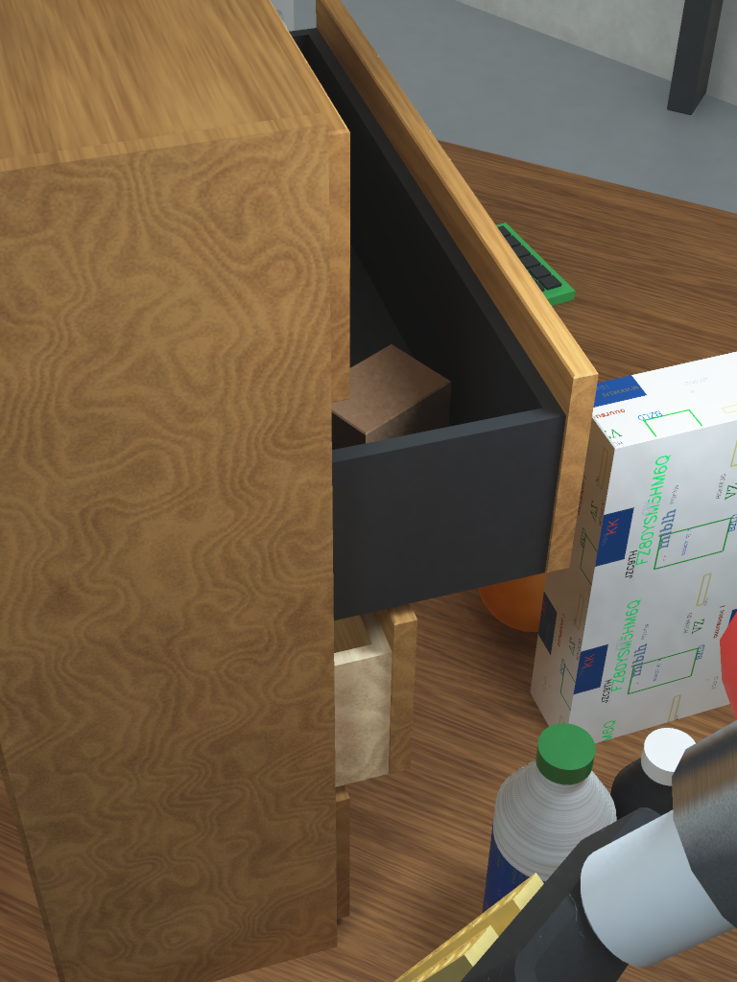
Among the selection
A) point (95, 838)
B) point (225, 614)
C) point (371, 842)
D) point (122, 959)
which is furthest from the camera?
point (371, 842)

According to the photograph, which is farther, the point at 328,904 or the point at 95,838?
the point at 328,904

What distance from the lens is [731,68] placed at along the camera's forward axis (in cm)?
346.8

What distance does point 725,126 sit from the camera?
11.277 ft

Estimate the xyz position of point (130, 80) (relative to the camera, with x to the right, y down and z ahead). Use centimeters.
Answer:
(-8.6, -14.8, 51.4)

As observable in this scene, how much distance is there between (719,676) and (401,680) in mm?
333

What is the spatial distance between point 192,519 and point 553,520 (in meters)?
0.186

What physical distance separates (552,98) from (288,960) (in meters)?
2.991

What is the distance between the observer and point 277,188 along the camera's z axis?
503 millimetres

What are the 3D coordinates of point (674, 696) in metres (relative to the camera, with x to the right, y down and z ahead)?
(0.208, 0.140, 0.975)

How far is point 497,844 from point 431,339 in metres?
0.281

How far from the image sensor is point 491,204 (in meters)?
1.484

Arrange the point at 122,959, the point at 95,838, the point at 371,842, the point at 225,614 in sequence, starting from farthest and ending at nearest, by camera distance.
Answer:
the point at 371,842 > the point at 122,959 > the point at 95,838 > the point at 225,614

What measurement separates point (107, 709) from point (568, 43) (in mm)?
3404

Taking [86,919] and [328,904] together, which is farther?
[328,904]

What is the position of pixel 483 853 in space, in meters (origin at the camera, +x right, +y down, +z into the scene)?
(0.073, 0.233, 0.916)

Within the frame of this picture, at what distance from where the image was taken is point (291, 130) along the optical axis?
489mm

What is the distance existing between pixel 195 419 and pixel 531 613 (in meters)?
0.500

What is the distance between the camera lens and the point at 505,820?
0.772 m

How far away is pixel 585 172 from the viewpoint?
3.275 meters

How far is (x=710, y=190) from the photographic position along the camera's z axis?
3.222 m

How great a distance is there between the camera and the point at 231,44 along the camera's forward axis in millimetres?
536

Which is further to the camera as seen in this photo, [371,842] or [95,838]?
[371,842]
